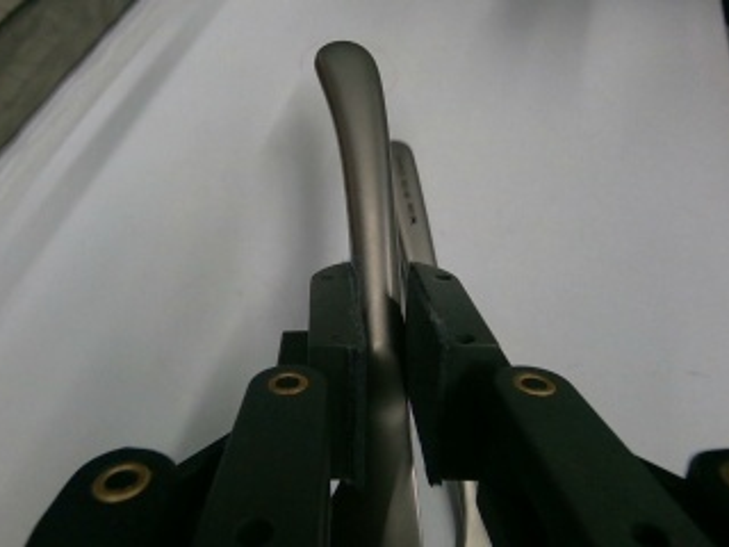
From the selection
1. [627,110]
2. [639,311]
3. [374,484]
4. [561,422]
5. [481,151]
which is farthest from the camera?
[627,110]

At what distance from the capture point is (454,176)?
0.178 metres

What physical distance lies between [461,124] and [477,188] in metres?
0.031

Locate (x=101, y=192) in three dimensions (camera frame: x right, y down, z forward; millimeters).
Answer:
(-84, -26, 153)

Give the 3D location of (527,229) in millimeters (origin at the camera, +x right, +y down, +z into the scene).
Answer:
(55, -15, 172)

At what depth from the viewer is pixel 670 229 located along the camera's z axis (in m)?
0.182

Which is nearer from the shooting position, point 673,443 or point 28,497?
point 28,497

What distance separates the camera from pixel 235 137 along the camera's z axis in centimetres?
17.2

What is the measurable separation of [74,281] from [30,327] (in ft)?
0.054

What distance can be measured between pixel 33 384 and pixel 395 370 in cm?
9.8

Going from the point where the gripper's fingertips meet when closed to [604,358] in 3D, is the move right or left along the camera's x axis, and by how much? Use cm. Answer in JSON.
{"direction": "right", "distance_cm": 6.8}

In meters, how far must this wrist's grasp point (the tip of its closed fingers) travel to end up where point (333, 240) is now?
0.050

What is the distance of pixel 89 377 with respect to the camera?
0.126 m

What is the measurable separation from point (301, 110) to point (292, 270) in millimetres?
68

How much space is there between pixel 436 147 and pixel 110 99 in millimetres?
120

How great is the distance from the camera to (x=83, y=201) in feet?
0.492

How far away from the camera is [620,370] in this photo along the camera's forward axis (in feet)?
0.497

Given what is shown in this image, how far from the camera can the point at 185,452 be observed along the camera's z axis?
0.121m

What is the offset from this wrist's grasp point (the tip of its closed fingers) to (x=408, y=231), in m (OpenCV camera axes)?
(0.010, -0.020, 0.047)

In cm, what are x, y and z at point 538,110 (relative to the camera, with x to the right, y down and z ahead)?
(7.0, -6.6, 20.3)

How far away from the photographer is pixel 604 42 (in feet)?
0.764

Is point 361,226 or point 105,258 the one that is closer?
point 361,226

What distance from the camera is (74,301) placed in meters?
0.134

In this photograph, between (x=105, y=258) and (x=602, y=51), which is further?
(x=602, y=51)

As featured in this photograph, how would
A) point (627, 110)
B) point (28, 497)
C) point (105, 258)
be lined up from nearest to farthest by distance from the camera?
1. point (28, 497)
2. point (105, 258)
3. point (627, 110)

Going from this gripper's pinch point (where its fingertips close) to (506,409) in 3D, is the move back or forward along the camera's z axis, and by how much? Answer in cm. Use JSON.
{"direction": "back", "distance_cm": 4.8}

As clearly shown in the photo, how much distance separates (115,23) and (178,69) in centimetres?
3.4
